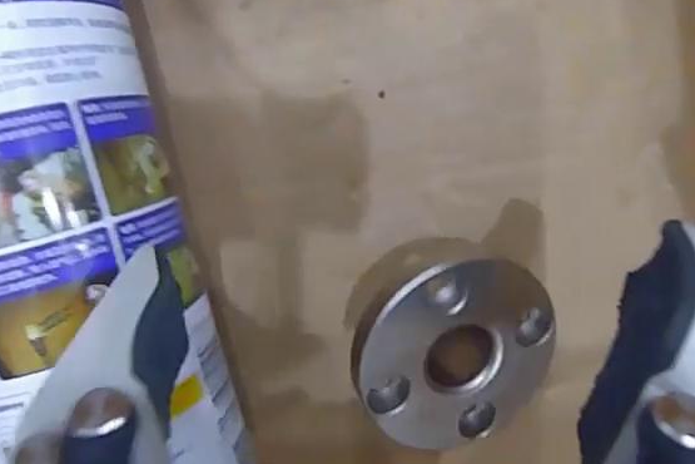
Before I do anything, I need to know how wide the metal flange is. 5.6 centimeters
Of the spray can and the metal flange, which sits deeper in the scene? The metal flange
